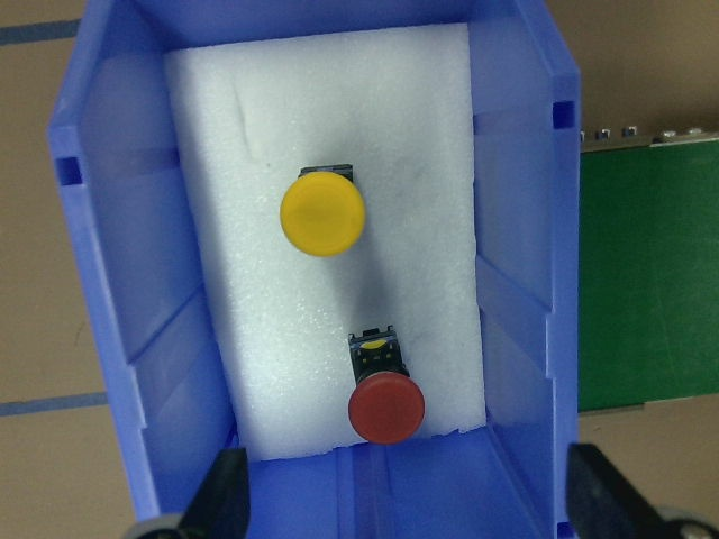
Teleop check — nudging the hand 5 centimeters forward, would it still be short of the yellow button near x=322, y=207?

Yes.

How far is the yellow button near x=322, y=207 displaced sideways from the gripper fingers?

Left 3.1 centimeters.

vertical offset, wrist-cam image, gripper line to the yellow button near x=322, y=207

Up 7.8 centimeters.

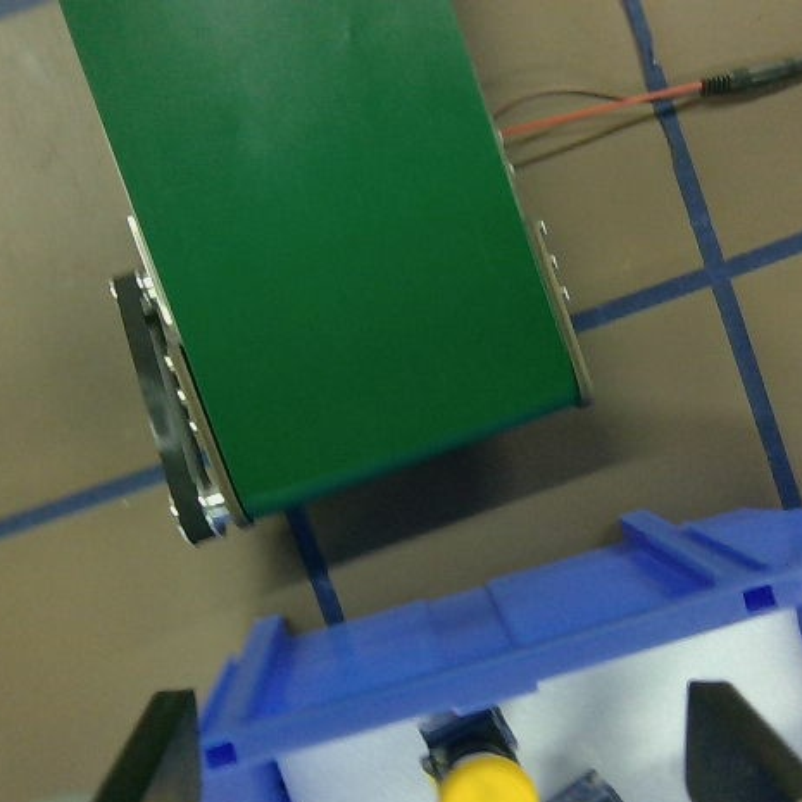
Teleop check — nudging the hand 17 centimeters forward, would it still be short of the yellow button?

No.

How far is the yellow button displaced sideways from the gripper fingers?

Right 2.9 centimeters.

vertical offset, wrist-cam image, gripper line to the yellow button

Down 9.9 centimeters.

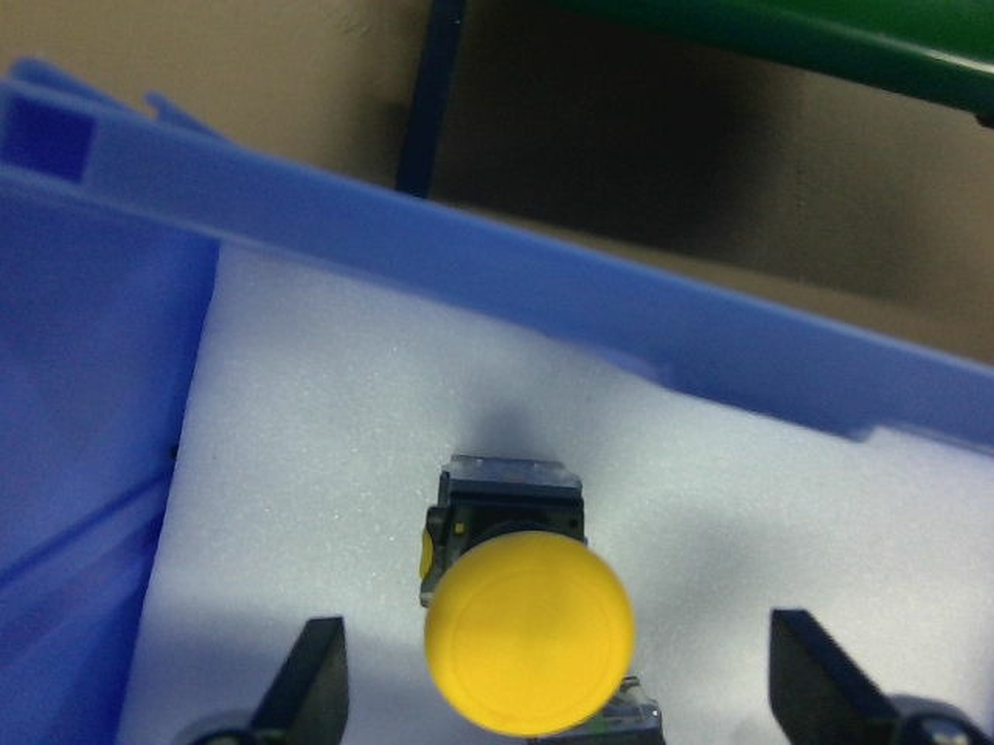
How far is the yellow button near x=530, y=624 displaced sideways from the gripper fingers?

Left 0.6 centimeters.

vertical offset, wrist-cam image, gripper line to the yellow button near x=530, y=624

Up 1.7 centimeters.

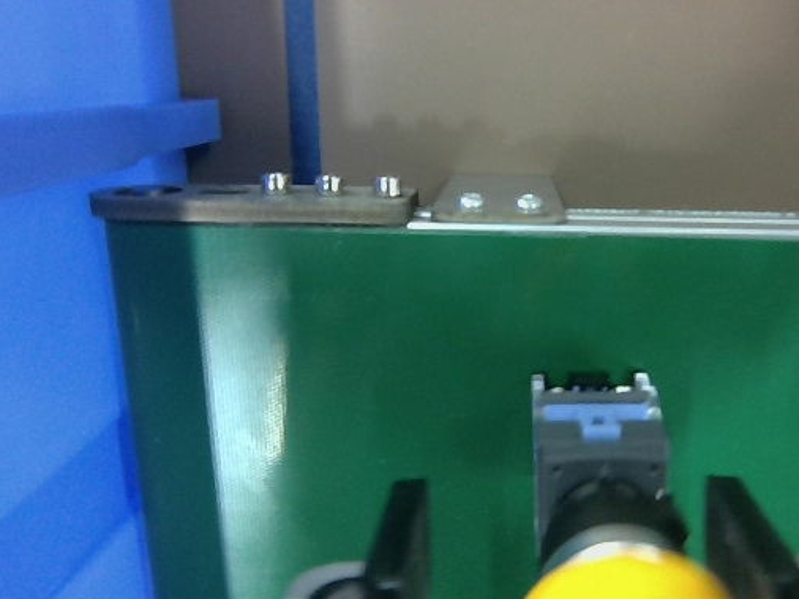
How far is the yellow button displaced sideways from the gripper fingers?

Right 0.7 centimeters.

